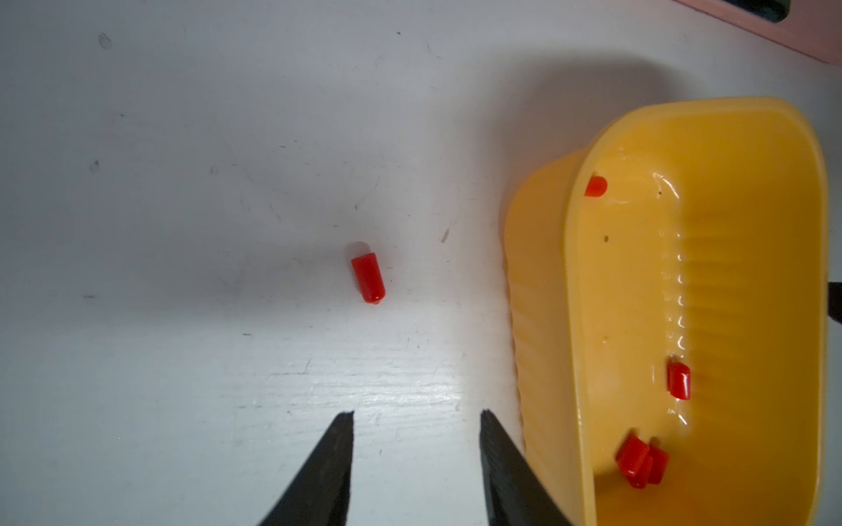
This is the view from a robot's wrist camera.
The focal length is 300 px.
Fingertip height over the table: 6.8 cm
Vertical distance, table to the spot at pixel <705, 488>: 3.1 cm
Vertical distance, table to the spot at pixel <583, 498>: 6.6 cm
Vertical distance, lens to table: 15.5 cm
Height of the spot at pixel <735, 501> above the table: 4.4 cm
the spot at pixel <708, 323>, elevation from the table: 1.9 cm
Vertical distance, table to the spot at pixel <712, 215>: 1.8 cm
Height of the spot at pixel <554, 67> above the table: 0.0 cm
